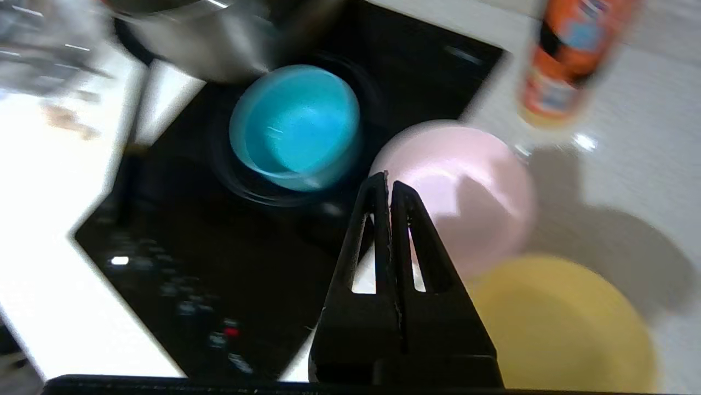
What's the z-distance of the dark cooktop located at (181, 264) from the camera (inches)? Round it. 14 in, roughly.
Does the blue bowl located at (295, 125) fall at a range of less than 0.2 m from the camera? No.
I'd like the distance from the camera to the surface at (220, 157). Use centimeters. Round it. That's 38 cm.
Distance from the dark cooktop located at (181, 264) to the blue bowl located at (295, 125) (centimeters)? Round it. About 18 cm.
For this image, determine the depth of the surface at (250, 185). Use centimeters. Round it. About 36 cm from the camera.
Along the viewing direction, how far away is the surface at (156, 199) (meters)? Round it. Estimated at 0.38 m.
